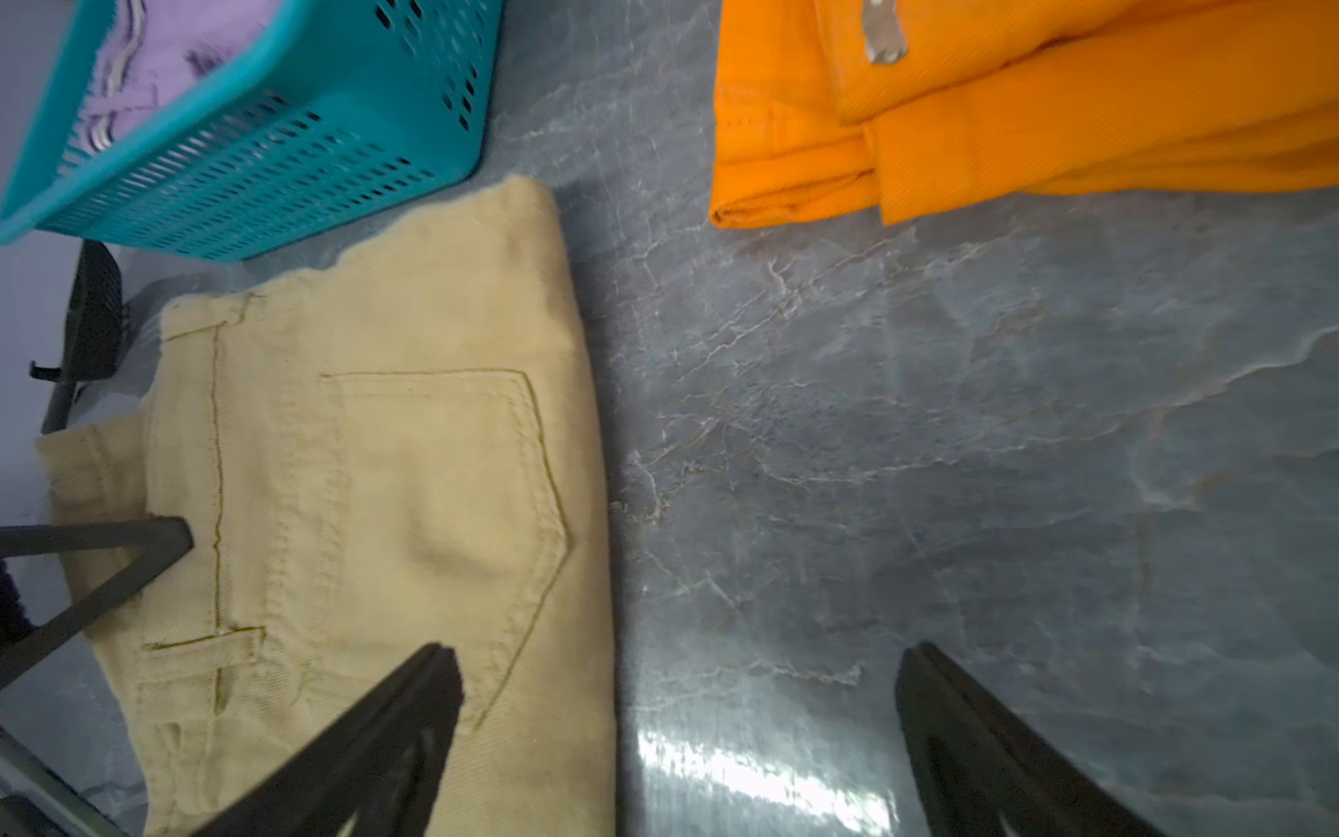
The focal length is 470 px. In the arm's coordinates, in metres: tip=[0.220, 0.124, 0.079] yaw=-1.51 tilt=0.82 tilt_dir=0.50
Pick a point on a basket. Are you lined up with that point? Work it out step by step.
Basket: at (337, 123)
Where the gripper would land if lowered vertically: (756, 630)
Gap right in the picture ≈ -0.159 m
Gap up in the picture ≈ 0.190 m
Picture right, in the arm's axes = (cos(yaw), sin(yaw)) = (cos(-1.51), sin(-1.51)) = (0.061, -0.998)
Picture up, in the arm's axes = (-sin(yaw), cos(yaw)) = (0.998, 0.061)
Move = gap right × picture right + gap up × picture up = -0.159 × (0.061, -0.998) + 0.190 × (0.998, 0.061) = (0.180, 0.170) m
New position = tip + move = (0.220, 0.124) + (0.180, 0.170) = (0.400, 0.294) m
Length of the move = √(0.180² + 0.170²) = 0.248 m
Lined up (within 0.02 m)? 0.248 ≥ 0.02, so no
